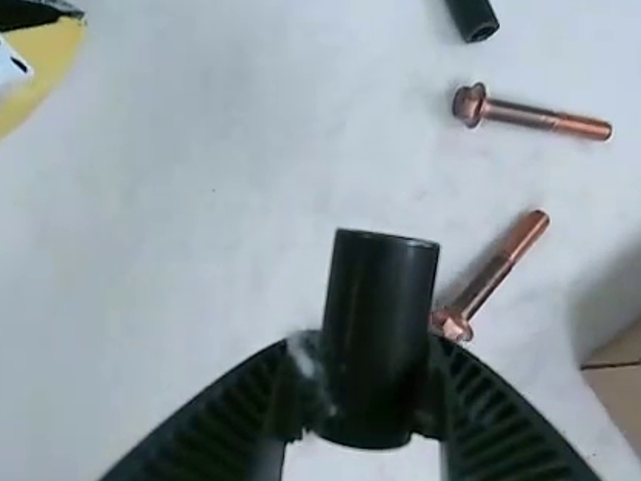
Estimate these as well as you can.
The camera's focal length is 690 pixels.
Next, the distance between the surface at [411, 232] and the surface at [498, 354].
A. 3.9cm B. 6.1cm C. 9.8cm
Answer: B
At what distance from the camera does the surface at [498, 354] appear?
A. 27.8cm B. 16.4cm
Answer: A
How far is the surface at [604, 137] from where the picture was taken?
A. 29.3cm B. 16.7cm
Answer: A
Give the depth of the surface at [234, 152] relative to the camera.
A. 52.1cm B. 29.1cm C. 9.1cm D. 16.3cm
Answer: B
